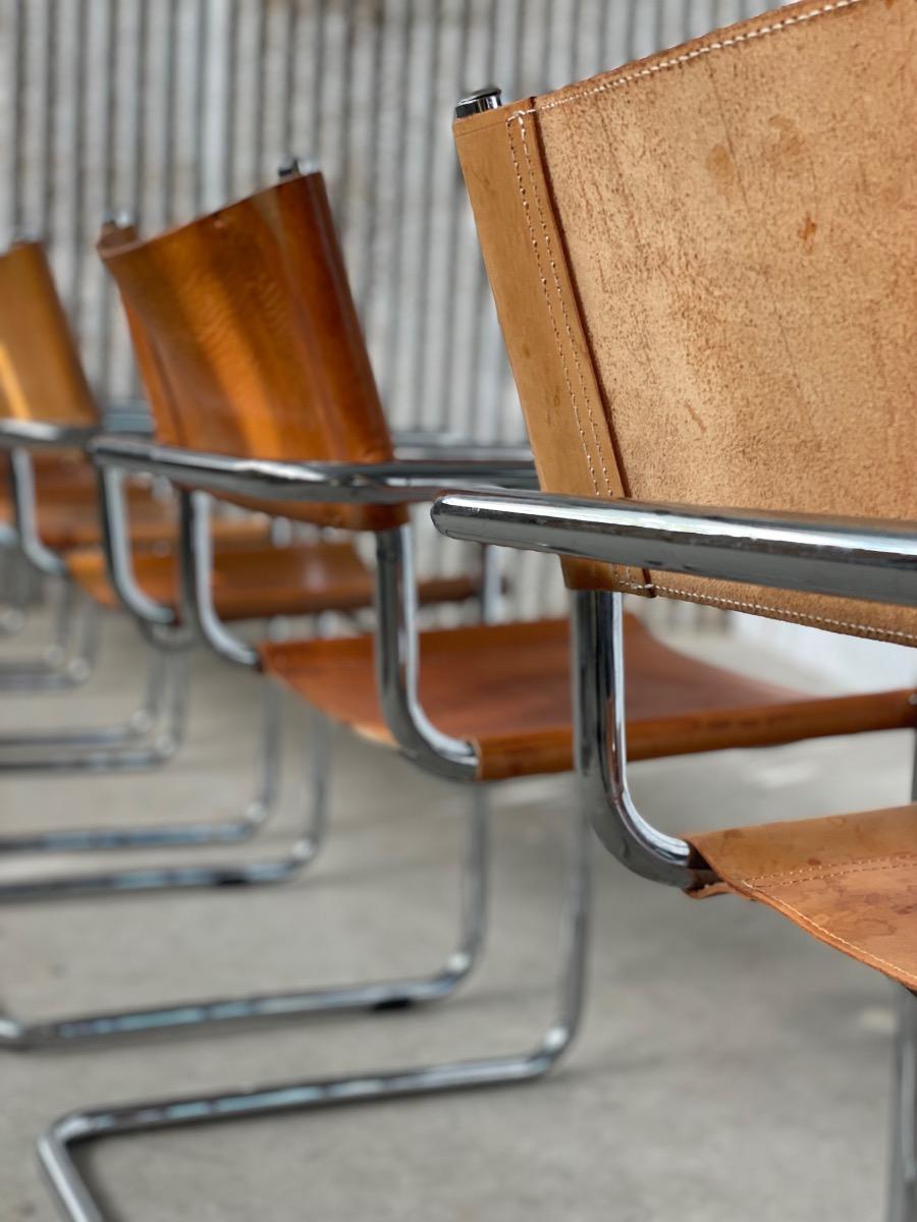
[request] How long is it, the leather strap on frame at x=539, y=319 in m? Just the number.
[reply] 0.31
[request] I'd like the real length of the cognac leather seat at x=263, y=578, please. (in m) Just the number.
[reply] 0.50
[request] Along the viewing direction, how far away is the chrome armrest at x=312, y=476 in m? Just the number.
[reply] 1.85
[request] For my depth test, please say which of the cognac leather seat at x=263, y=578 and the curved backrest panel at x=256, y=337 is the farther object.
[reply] cognac leather seat
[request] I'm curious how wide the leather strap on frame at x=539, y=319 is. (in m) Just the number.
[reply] 0.05
